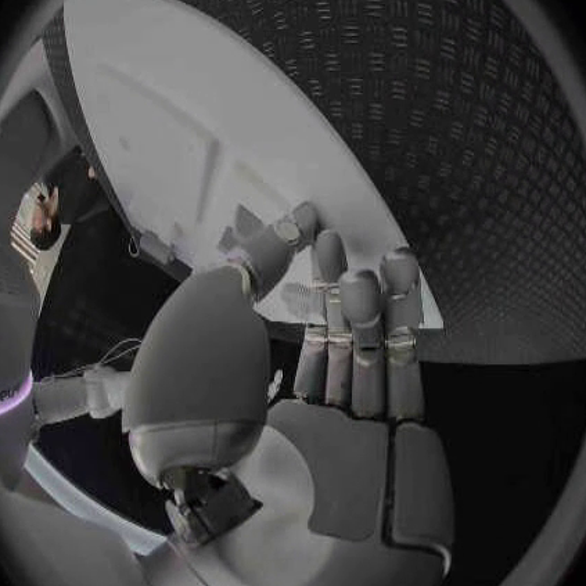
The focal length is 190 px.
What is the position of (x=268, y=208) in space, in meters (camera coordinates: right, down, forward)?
(-0.016, -0.044, 0.118)

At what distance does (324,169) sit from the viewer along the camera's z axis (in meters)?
0.091

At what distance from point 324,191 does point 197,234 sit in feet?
0.575

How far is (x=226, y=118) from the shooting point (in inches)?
3.20

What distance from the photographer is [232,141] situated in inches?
3.65

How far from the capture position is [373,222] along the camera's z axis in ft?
0.344

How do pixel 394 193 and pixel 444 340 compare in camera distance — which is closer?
pixel 394 193

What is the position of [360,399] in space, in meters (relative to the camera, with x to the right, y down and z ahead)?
(0.032, 0.039, 0.079)

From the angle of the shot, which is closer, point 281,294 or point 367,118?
point 367,118

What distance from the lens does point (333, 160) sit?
3.33 inches

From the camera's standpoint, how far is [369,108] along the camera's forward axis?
61 millimetres

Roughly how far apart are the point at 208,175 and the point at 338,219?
95 millimetres

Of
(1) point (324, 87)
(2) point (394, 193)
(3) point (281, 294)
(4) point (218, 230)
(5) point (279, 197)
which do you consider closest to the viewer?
(1) point (324, 87)

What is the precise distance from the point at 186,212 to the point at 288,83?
0.145 metres

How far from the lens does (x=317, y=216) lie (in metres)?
0.119

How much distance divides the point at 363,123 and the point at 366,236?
59mm

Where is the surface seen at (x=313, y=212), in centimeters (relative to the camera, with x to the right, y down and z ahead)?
(1.3, -3.9, 11.0)

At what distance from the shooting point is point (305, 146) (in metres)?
0.083

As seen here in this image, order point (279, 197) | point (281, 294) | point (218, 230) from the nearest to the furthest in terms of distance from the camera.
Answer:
1. point (279, 197)
2. point (218, 230)
3. point (281, 294)

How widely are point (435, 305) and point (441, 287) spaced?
0.071 ft

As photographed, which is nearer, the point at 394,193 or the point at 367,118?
the point at 367,118

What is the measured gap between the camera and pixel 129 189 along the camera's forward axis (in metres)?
0.169

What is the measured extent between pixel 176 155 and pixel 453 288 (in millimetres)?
218
